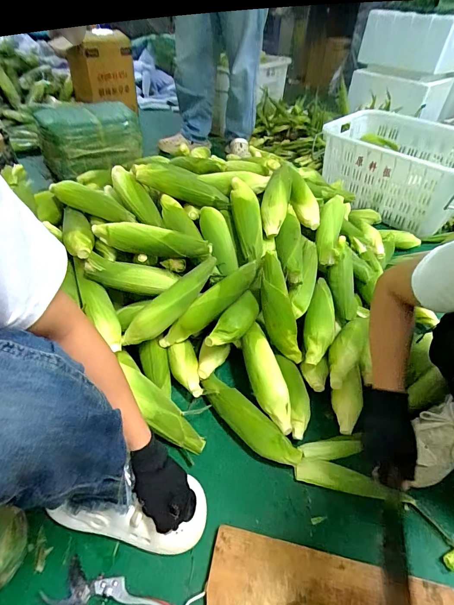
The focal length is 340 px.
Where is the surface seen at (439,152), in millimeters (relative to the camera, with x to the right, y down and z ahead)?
(908, -640, 1437)

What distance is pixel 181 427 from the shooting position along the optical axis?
636mm

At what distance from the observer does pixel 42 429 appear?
21.3cm

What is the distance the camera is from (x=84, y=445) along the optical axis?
25.7 centimetres

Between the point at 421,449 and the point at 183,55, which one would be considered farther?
the point at 183,55

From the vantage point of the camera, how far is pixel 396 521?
0.569 m

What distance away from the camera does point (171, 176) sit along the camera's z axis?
32.50 inches

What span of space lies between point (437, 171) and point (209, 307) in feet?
3.163

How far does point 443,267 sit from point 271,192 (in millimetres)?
463

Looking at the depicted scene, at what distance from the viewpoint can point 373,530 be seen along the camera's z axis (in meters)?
0.566

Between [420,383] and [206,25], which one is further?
[206,25]

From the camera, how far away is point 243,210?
2.630 ft

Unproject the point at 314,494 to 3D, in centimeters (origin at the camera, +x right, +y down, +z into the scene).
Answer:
(16.0, 35.2, 61.5)

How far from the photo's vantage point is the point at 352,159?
1.349 metres

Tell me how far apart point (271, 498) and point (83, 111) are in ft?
5.445

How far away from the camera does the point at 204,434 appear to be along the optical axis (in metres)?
0.680

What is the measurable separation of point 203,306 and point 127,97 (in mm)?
2003

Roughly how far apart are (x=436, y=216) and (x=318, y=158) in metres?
0.756

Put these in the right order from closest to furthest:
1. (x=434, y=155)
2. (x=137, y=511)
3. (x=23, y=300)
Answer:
(x=23, y=300)
(x=137, y=511)
(x=434, y=155)

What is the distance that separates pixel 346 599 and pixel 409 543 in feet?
0.539

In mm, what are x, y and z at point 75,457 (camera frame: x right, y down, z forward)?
(-114, 117, 252)

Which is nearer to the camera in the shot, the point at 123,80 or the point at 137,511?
the point at 137,511

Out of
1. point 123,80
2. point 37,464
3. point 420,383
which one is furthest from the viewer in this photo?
point 123,80
